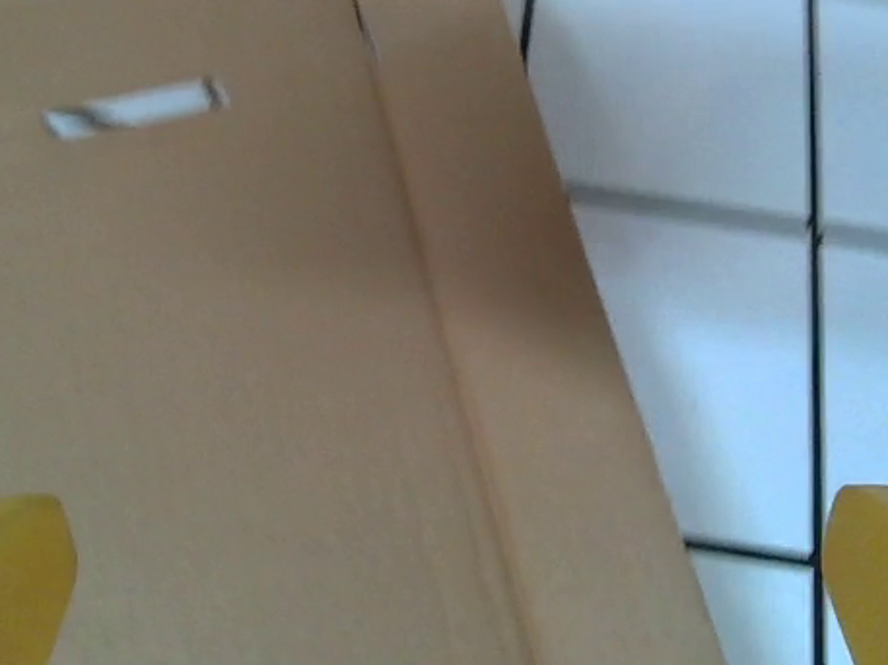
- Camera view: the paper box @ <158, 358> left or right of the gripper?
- The answer is left.
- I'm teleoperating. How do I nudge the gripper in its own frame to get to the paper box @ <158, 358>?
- You'd move 8.2 cm to the left, 5.7 cm down and 11.9 cm forward.
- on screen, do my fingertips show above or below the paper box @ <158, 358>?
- The fingertips appear below the paper box @ <158, 358> in the picture.
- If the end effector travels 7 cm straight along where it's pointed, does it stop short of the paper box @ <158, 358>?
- Yes.
